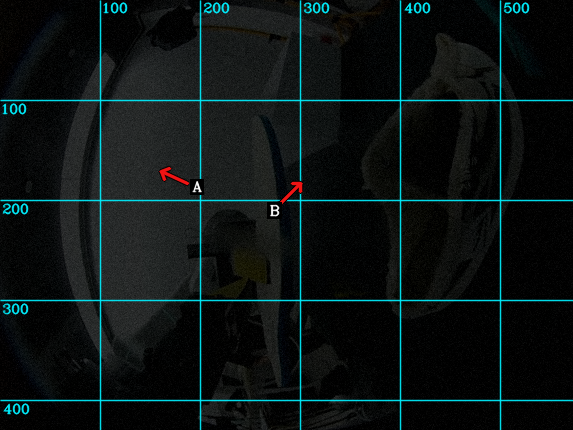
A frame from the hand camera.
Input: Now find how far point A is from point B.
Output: I get 1.36 m.
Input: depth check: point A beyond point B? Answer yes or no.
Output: yes
